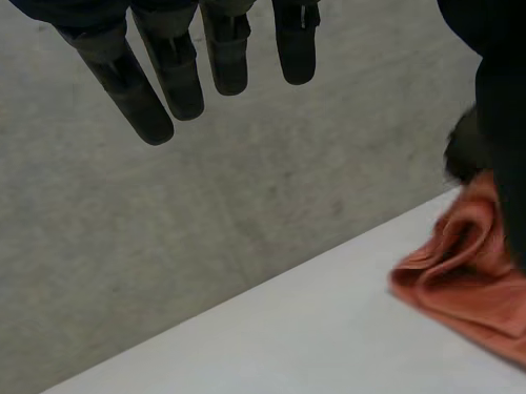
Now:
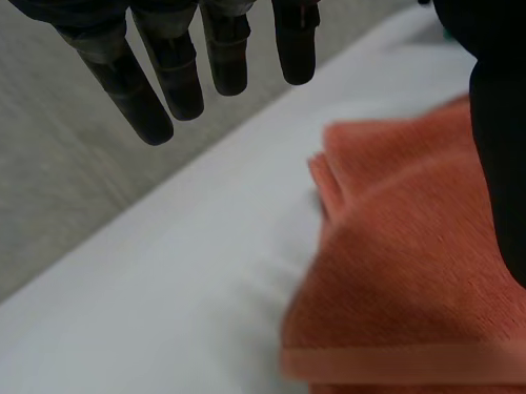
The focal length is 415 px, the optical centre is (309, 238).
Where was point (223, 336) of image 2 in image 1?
out of view
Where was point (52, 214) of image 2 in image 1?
[199, 280]
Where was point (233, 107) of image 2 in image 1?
[350, 221]
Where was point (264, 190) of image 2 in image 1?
[379, 295]
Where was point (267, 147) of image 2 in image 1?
[380, 260]
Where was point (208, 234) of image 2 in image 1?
[330, 321]
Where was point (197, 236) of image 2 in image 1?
[319, 321]
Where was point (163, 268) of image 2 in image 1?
[291, 340]
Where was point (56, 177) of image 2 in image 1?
[211, 252]
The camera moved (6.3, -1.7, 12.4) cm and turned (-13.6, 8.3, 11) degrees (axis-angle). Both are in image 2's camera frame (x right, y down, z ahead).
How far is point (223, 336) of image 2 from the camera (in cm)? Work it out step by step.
Same point in image 1: out of view, so can't triangulate
Estimated depth: about 31.9 cm
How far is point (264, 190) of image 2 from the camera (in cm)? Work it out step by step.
Same point in image 1: (379, 295)
Lens distortion: small
Without the rotation = (379, 295) rotated by (13.6, -8.3, -11) degrees = (318, 188)
Parallax in x = 318 - 264 = 54 px
Pixels from centre = 318 - 309 = 9 px
Depth = (focal length * move right - pixels from centre * move ahead) / parallax = (415 * 6.3 - 9 * 12.4) / 54 = (2614.5 - 111.6) / 54 = 2502.9 / 54 = 46.4 cm
